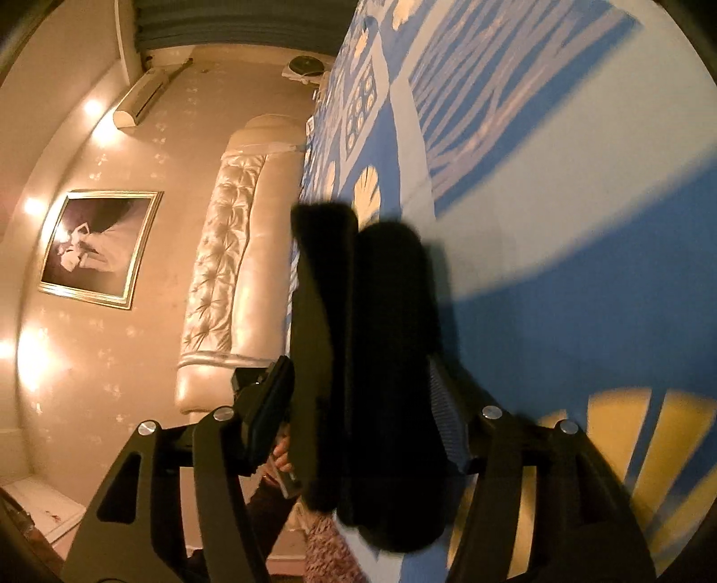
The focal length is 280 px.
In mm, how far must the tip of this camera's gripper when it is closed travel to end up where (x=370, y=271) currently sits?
46

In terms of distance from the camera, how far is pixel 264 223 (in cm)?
136.3

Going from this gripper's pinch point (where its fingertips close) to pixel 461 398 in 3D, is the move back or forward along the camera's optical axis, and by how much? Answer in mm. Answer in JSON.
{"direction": "back", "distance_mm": 47}

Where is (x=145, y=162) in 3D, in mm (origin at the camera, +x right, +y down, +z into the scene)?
(-1725, -1033, 1558)

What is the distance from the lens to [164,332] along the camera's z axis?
4.449ft

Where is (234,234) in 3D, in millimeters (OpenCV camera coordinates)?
(-672, -300, 1369)

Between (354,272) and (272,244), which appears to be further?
(272,244)

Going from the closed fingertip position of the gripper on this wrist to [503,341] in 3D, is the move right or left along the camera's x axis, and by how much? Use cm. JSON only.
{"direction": "right", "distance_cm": 5.3}

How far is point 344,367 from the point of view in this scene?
119 millimetres

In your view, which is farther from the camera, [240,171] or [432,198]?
[240,171]

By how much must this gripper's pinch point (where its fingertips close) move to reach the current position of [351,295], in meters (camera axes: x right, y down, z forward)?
(-0.005, -0.034, 0.000)

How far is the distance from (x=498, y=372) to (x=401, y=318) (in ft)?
0.163

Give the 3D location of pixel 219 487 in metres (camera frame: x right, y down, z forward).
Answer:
(-0.032, 0.045, 0.045)

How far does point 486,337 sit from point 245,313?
1.264 meters

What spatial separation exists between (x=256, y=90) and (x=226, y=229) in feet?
5.304

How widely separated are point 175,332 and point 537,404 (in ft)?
5.769

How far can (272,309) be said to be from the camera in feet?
4.085

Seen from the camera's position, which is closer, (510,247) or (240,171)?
(510,247)

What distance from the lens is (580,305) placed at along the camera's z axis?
0.201 feet

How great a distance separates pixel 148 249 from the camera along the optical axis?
143.5 centimetres

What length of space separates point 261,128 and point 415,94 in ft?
5.859

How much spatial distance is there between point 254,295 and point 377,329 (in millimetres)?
1232

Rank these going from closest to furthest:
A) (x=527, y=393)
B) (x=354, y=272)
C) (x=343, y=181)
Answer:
1. (x=527, y=393)
2. (x=354, y=272)
3. (x=343, y=181)

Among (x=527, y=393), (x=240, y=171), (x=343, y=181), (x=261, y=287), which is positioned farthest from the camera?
(x=240, y=171)

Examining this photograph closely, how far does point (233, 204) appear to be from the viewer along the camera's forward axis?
1.425 m

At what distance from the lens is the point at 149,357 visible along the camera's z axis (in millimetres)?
1280

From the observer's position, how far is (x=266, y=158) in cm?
148.6
